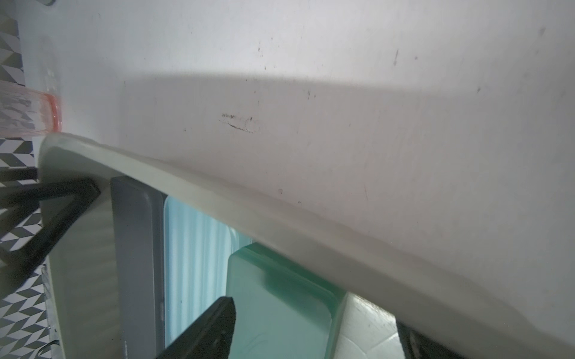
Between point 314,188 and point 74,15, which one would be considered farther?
point 74,15

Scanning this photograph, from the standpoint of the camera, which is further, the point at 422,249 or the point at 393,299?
the point at 422,249

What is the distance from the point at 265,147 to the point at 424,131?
0.282 feet

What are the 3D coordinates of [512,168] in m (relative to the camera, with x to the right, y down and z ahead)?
(0.086, -0.006, 0.079)

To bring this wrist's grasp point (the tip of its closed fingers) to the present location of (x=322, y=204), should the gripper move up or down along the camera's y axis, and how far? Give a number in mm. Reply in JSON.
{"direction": "up", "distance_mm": 40}

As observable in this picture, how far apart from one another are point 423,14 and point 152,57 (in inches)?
7.75

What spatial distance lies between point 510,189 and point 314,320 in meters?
0.10

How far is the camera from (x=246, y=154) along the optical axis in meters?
0.14

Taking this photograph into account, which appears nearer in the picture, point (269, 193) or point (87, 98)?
point (269, 193)

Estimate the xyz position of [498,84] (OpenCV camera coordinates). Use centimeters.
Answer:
(7.9, -3.6, 7.7)

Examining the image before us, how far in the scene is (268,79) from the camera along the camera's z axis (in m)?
0.12

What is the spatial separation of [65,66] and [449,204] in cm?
41.2

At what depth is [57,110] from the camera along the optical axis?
27.6 cm

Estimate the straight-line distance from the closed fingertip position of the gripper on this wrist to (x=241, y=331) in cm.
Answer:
5.0

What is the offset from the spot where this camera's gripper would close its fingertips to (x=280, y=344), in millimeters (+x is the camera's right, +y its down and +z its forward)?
(-12, 28, 11)

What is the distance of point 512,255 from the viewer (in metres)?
0.08

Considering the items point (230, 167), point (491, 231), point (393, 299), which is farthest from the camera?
point (230, 167)

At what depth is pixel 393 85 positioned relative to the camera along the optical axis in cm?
9.3

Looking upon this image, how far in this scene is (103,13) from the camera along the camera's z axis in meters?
0.20

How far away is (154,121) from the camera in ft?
0.59

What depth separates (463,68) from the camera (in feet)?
0.27

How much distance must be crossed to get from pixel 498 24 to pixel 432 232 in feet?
0.26

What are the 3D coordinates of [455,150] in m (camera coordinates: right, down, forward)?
(0.069, -0.013, 0.086)

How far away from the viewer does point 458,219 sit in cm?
8.8

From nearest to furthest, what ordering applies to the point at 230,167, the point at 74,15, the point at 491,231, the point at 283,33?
the point at 491,231 → the point at 283,33 → the point at 230,167 → the point at 74,15

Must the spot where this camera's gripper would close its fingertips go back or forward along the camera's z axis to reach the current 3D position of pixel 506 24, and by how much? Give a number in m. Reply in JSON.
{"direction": "back", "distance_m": 0.020}

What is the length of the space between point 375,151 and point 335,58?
0.161 ft
